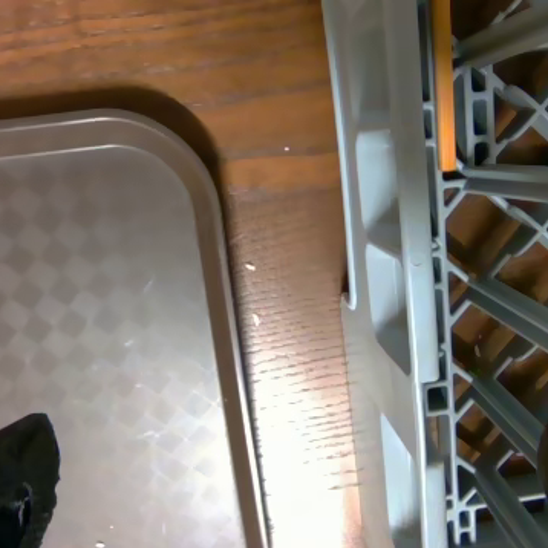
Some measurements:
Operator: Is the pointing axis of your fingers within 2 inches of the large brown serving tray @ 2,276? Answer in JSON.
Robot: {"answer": false}
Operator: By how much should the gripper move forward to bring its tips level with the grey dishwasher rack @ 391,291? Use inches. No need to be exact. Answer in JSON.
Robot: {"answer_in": 3}
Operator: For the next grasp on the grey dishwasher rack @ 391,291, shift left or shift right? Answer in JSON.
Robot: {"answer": "right"}
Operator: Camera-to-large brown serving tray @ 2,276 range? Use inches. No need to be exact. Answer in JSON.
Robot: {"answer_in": 9}
